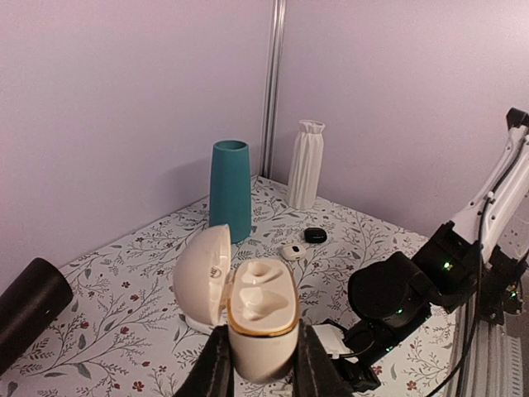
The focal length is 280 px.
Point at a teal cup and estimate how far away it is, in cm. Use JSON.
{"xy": [230, 184], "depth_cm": 56.0}
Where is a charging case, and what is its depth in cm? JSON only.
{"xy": [258, 295], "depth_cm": 8.1}
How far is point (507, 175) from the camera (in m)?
0.25
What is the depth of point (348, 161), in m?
0.83
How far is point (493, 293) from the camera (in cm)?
44.6
